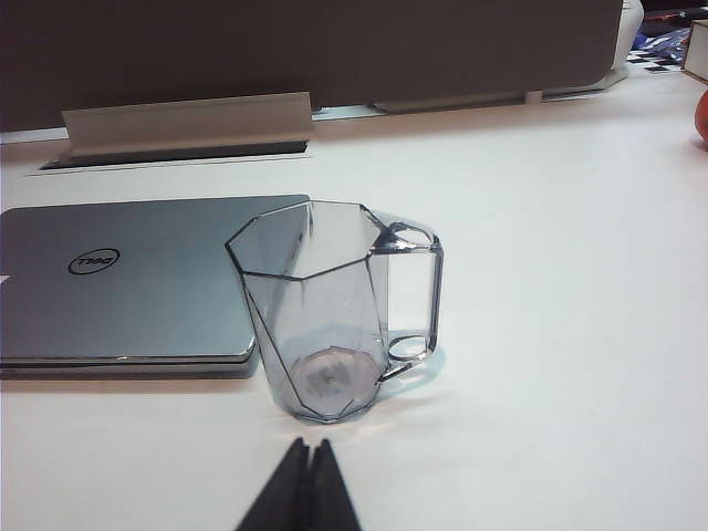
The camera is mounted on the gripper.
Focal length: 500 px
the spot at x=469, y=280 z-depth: 15.0in
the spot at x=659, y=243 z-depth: 15.7in
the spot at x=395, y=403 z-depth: 11.3in
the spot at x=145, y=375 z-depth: 12.7in
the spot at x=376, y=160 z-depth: 23.8in
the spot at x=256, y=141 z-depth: 27.9in
